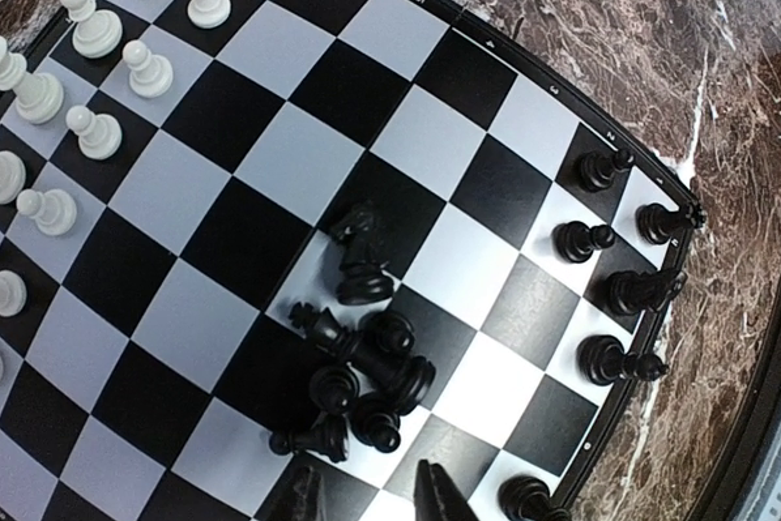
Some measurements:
Estimate the sideways and vertical offset of the black pawn located at (577, 242) from the gripper's line of sight. Measure in inches. Answer in JSON. Positive means right and down. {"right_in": 2.9, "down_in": -1.1}
how far left-right is the board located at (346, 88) relative to the hand
Measure in inches. Answer in JSON. Count right as positive. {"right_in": -0.3}
From the fingertips, how far forward (along the gripper axis) is the board, in inches? Answer in JSON. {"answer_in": 3.8}
How far past the fingertips, in the pointing direction, is the black pawn located at (577, 242), in inches? Answer in JSON. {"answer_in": 2.9}
